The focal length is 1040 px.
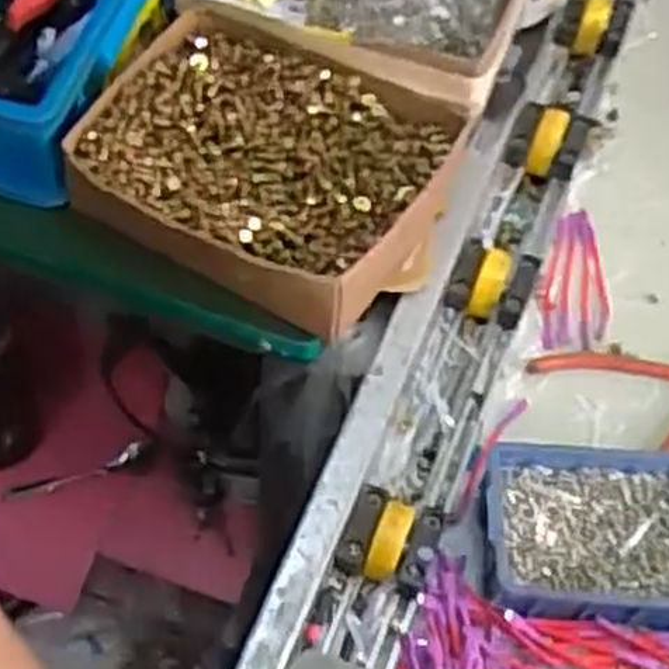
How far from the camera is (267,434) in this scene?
69.1cm

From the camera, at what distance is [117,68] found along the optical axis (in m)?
0.673

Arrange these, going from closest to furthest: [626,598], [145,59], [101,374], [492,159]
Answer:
[626,598]
[145,59]
[492,159]
[101,374]

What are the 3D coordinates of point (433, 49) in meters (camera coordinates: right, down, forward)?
(0.061, -0.182, 0.722)

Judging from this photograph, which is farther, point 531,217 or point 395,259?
point 531,217

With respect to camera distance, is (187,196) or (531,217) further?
(531,217)

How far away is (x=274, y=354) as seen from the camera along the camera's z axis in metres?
0.654

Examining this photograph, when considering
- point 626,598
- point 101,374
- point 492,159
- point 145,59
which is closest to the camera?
point 626,598

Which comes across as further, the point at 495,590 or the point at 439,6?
the point at 439,6

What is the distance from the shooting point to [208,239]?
62.2 cm

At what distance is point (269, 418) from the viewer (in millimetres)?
683

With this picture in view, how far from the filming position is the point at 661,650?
2.036 ft

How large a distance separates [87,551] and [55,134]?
0.500 m

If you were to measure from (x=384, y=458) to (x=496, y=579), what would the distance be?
0.328 feet

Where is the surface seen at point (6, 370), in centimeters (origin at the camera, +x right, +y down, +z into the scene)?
(-30.5, 3.2, 94.8)

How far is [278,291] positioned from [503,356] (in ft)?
0.591

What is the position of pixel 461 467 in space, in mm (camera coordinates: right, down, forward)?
(77, 82, 651)

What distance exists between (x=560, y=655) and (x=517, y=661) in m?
0.027

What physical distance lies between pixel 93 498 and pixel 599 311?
0.508 m

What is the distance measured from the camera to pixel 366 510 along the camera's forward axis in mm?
607

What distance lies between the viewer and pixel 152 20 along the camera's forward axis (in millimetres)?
747

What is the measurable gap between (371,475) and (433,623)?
95mm

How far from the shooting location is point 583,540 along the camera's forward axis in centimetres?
62.9
